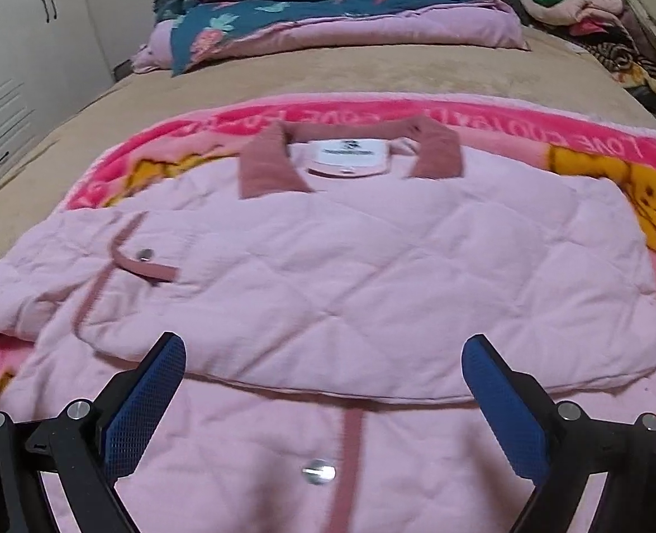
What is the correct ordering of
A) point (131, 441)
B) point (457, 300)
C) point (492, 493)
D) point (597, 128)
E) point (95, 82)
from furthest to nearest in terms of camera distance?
point (95, 82), point (597, 128), point (457, 300), point (492, 493), point (131, 441)

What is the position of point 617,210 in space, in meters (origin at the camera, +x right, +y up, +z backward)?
(0.246, 0.042, -0.211)

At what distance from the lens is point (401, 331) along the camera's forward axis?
18.1 centimetres

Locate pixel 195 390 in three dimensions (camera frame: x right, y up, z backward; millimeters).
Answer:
(-83, -80, -196)

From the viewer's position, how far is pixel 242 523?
5.38 inches

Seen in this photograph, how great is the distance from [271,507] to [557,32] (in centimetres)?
176.3

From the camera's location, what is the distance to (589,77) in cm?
60.4

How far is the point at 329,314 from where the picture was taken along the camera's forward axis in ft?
0.633

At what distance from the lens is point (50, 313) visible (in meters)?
0.248

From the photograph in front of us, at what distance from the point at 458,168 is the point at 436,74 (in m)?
0.478

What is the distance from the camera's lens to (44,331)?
232 millimetres

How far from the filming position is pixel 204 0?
1.001m

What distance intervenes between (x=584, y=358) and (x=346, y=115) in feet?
1.449

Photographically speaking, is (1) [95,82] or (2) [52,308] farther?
(1) [95,82]

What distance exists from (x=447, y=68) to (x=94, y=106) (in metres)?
1.242

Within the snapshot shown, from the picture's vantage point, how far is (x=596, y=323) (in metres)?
0.162

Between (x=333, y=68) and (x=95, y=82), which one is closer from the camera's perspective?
(x=333, y=68)
